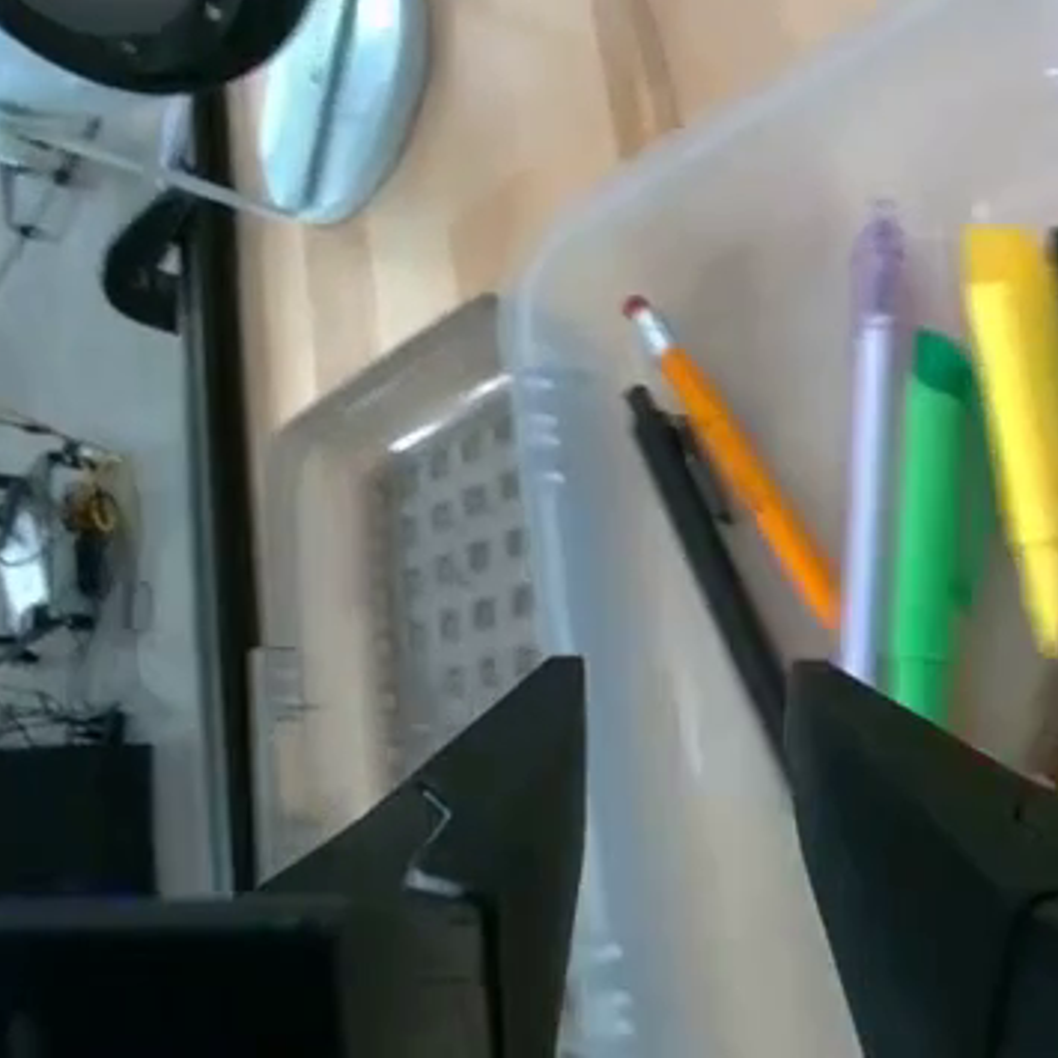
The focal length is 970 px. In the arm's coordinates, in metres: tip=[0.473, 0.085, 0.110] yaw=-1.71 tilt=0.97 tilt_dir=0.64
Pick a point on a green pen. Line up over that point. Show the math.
Green pen: at (919, 517)
Where the gripper would land: (1029, 736)
Offset right in the image ≈ -0.008 m
Offset up in the image ≈ 0.038 m
Image right, in the arm's axes = (cos(yaw), sin(yaw)) = (cos(-1.71), sin(-1.71)) = (-0.139, -0.990)
Image up, in the arm's axes = (-sin(yaw), cos(yaw)) = (0.990, -0.139)
Move = offset right * image right + offset up * image up = -0.008 * (-0.139, -0.990) + 0.038 * (0.990, -0.139) = (0.039, 0.003) m
Goal = tip + move = (0.473, 0.085) + (0.039, 0.003) = (0.512, 0.088) m
Length of the move = sqrt(0.039^2 + 0.003^2) = 0.039 m
Lined up before the move (within 0.02 m)? 0.039 >= 0.02, so no
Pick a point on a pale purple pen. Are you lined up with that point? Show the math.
Pale purple pen: at (865, 418)
Where the gripper would land: (1029, 736)
Offset right in the image ≈ -0.018 m
Offset up in the image ≈ 0.060 m
Image right, in the arm's axes = (cos(yaw), sin(yaw)) = (cos(-1.71), sin(-1.71)) = (-0.139, -0.990)
Image up, in the arm's axes = (-sin(yaw), cos(yaw)) = (0.990, -0.139)
Move = offset right * image right + offset up * image up = -0.018 * (-0.139, -0.990) + 0.060 * (0.990, -0.139) = (0.062, 0.009) m
Goal = tip + move = (0.473, 0.085) + (0.062, 0.009) = (0.535, 0.094) m
Length of the move = sqrt(0.062^2 + 0.009^2) = 0.063 m
Lined up (within 0.02 m)? 0.063 >= 0.02, so no
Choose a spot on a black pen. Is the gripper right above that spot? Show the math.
Black pen: at (707, 561)
Where the gripper would land: (1029, 736)
Offset right in the image ≈ -0.059 m
Offset up in the image ≈ 0.040 m
Image right, in the arm's axes = (cos(yaw), sin(yaw)) = (cos(-1.71), sin(-1.71)) = (-0.139, -0.990)
Image up, in the arm's axes = (-sin(yaw), cos(yaw)) = (0.990, -0.139)
Move = offset right * image right + offset up * image up = -0.059 * (-0.139, -0.990) + 0.040 * (0.990, -0.139) = (0.048, 0.053) m
Goal = tip + move = (0.473, 0.085) + (0.048, 0.053) = (0.521, 0.138) m
Length of the move = sqrt(0.048^2 + 0.053^2) = 0.072 m
Lined up (within 0.02 m)? 0.072 >= 0.02, so no
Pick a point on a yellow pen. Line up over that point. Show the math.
Yellow pen: at (1023, 388)
Where the gripper would land: (1029, 736)
Offset right in the image ≈ 0.013 m
Offset up in the image ≈ 0.058 m
Image right, in the arm's axes = (cos(yaw), sin(yaw)) = (cos(-1.71), sin(-1.71)) = (-0.139, -0.990)
Image up, in the arm's axes = (-sin(yaw), cos(yaw)) = (0.990, -0.139)
Move = offset right * image right + offset up * image up = 0.013 * (-0.139, -0.990) + 0.058 * (0.990, -0.139) = (0.056, -0.021) m
Goal = tip + move = (0.473, 0.085) + (0.056, -0.021) = (0.529, 0.064) m
Length of the move = sqrt(0.056^2 + (-0.021)^2) = 0.060 m
Lined up before the move (within 0.02 m)? 0.060 >= 0.02, so no
